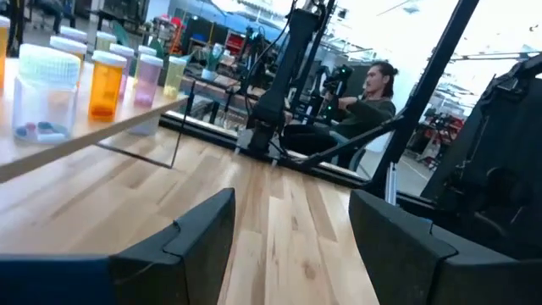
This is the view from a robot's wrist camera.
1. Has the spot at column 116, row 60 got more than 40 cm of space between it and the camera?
No.
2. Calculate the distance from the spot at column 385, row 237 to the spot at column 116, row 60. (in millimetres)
262 mm.
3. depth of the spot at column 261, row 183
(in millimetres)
622 mm.
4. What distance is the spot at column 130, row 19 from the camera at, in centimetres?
507.4 cm.
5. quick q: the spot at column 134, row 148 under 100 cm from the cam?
Yes.
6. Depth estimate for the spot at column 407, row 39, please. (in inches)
162.0 in.
